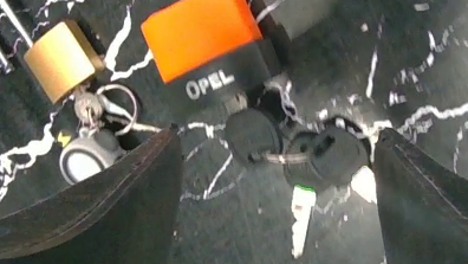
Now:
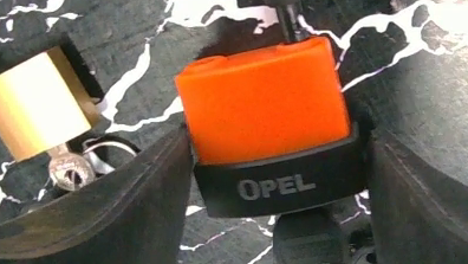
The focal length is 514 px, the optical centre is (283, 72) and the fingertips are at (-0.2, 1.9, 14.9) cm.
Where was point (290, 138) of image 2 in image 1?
[213, 47]
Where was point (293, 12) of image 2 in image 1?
out of view
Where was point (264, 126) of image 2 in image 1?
[191, 43]
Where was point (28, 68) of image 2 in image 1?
[53, 33]
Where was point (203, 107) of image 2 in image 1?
[159, 39]
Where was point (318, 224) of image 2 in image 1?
[252, 116]
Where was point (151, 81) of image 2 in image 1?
[133, 37]
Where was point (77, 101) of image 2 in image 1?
[87, 56]
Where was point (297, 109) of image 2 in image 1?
[209, 28]
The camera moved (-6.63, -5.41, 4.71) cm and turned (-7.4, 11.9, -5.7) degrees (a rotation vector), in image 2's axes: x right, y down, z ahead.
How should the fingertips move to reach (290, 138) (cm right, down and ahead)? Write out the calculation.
Same point in image 1: (213, 47)
Lens distortion: small
Corrected for the turn = (213, 47) rotated by (7.4, -11.9, 5.7) degrees = (104, -36)
Disparity in x = 104 - 290 = -186 px
Pixels from centre = 104 - 283 = -179 px
Depth = (focal length * move right - pixels from centre * move ahead) / disparity = (514 * (-6.63) - (-179) * 4.71) / (-186) = (-3407.82 - (-843.09)) / (-186) = -2564.73 / (-186) = 13.8 cm
Right of the camera = (x - centre x) * depth / focal length = (290 - 283) * 13.8 / 514 = 0.2 cm
Down from the camera = (y - centre y) * depth / focal length = (138 - 72) * 13.8 / 514 = 1.8 cm
Offset = (right, down, depth) - fingertips = (0.2, 1.8, 13.8) - (-0.2, 1.9, 14.9) = (0.4, -0.1, -1.1) cm
Would the fingertips close on that exact spot? yes
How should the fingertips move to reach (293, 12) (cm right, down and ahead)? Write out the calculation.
Same point in image 1: out of view, so can't triangulate
Depth by eye: about 13.7 cm
Right of the camera = (x - centre x) * depth / focal length = (293 - 283) * 13.7 / 514 = 0.3 cm
Down from the camera = (y - centre y) * depth / focal length = (12 - 72) * 13.7 / 514 = -1.6 cm
Offset = (right, down, depth) - fingertips = (0.3, -1.6, 13.7) - (-0.2, 1.9, 14.9) = (0.5, -3.5, -1.2) cm
Would the fingertips close on that exact spot? no
